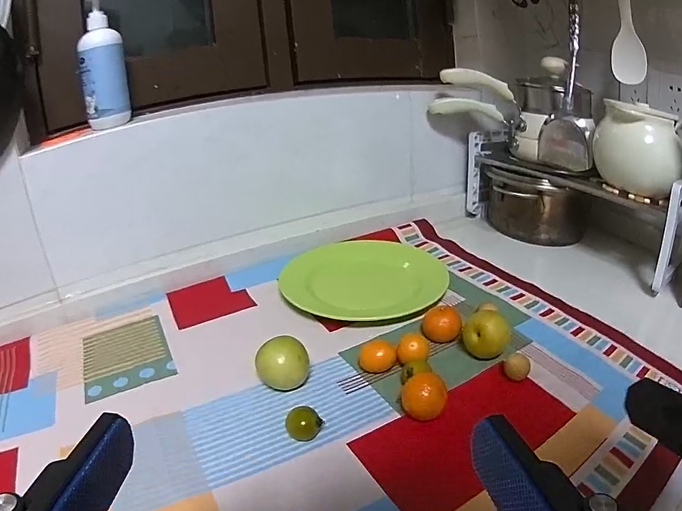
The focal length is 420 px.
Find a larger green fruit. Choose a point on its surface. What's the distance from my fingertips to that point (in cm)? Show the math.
Where the fingertips would meet: pixel (301, 406), depth ≈ 13.1 cm
Larger green fruit: pixel (281, 363), depth ≈ 36.7 cm
Ahead = object depth - fingertip depth = 36.7 - 13.1 = 23.6 cm
Right of the fingertips ≈ -1.8 cm
Down from the fingertips ≈ 2.3 cm
Total distance = √(ahead² + right² + down²) = √(23.6² + (-1.8)² + 2.3²) = 23.8 cm
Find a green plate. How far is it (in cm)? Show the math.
Location: (365, 280)
Edges: (278, 280), (448, 280)
Apparent size = 448 - 278 = 170 px
True size ≈ 22.0 cm
Distance = focal length · true size / apparent size = 420 · 22.0 / 170 = 54.4 cm
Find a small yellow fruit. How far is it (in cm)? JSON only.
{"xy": [516, 365], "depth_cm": 35.1}
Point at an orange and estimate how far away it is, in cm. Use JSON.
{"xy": [425, 390], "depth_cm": 32.2}
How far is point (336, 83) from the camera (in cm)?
62.9
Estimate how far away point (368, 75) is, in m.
0.646
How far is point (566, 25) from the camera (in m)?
0.514
